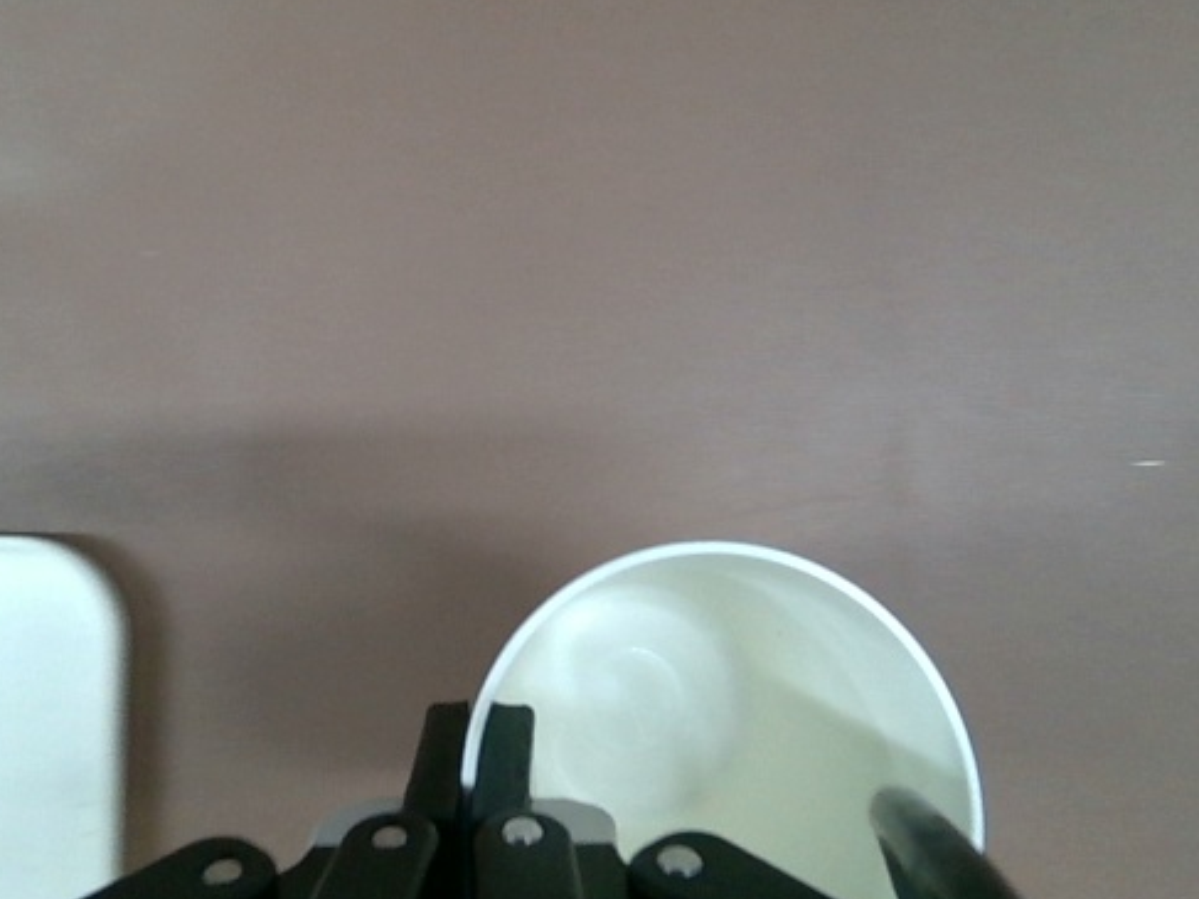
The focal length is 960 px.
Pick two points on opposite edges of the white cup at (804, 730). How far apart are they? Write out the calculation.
Physical size: about 8.0 cm
Edge pixels: (503, 649), (976, 777)
Size in the image = sqrt((976 - 503)^2 + (777 - 649)^2) = 490 px
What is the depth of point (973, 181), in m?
0.296
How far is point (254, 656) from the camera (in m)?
0.299
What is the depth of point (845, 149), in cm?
29.9
